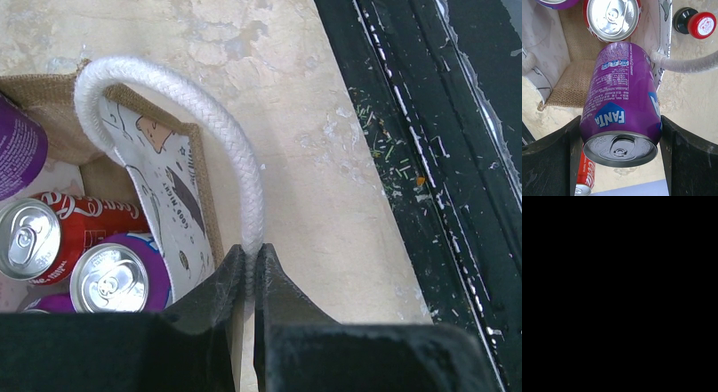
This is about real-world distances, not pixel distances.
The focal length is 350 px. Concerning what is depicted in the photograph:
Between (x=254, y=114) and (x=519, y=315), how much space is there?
0.286 meters

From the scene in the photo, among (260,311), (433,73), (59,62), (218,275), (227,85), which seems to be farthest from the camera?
(59,62)

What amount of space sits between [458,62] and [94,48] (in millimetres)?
362

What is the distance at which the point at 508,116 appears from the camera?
282 millimetres

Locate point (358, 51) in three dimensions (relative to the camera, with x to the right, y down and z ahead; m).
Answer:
(0.095, -0.140, 0.331)

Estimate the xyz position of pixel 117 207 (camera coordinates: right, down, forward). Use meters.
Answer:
(-0.120, 0.009, 0.294)

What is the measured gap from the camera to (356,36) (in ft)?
1.082

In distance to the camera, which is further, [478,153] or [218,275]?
[478,153]

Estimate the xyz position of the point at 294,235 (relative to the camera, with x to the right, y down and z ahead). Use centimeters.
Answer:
(3.0, 3.6, 31.4)

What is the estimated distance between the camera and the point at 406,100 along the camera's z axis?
0.997 ft

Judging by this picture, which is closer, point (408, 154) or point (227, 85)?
point (408, 154)

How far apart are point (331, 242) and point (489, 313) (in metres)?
0.141

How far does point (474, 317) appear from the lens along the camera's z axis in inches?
11.32

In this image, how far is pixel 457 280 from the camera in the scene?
29.6 centimetres

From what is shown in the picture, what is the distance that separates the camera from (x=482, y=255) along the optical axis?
281 mm

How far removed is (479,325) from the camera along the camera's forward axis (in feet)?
0.936

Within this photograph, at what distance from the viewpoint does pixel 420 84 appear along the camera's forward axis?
30.2 centimetres

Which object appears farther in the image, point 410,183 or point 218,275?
point 410,183

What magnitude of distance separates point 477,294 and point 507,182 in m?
0.097

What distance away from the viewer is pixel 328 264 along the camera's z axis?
306 millimetres

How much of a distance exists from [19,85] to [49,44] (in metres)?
0.229

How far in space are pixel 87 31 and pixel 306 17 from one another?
237 millimetres

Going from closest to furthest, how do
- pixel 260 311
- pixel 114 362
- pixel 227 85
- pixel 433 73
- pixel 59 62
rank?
1. pixel 114 362
2. pixel 260 311
3. pixel 433 73
4. pixel 227 85
5. pixel 59 62
